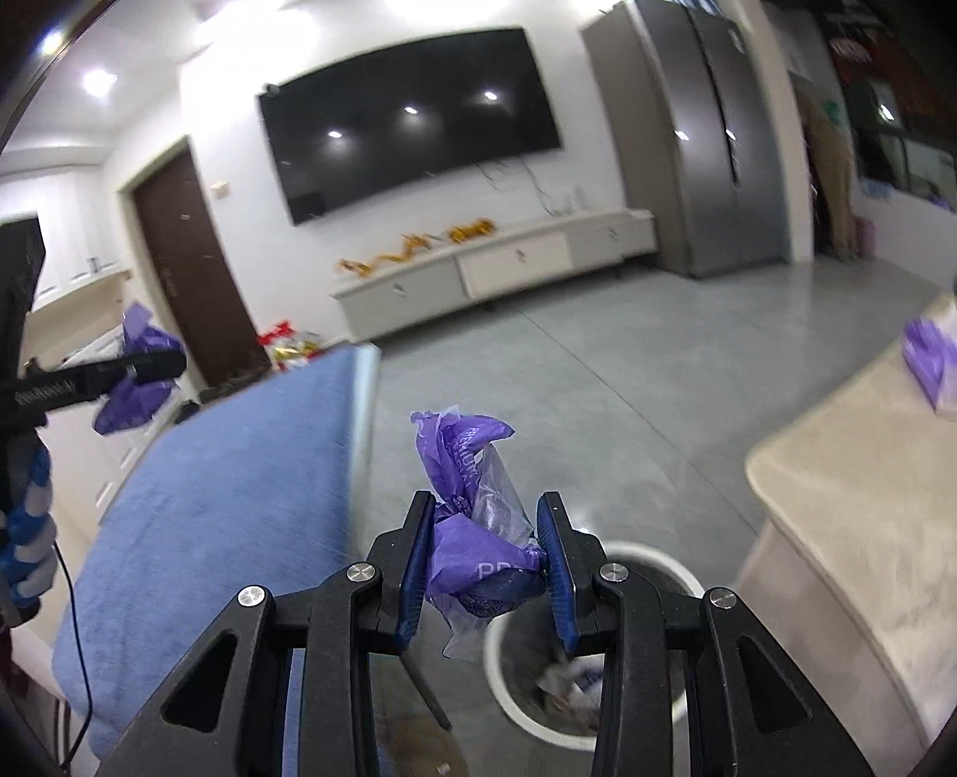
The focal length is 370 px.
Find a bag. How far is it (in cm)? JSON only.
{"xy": [486, 557], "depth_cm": 9.0}
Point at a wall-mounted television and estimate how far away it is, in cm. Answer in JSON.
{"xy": [363, 125], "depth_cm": 140.5}
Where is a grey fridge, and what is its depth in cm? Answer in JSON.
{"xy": [689, 160], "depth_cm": 134.3}
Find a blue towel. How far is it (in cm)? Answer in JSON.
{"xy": [240, 497], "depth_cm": 32.2}
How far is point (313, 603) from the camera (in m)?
0.065
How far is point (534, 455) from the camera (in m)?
0.945
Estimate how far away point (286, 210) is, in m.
1.581
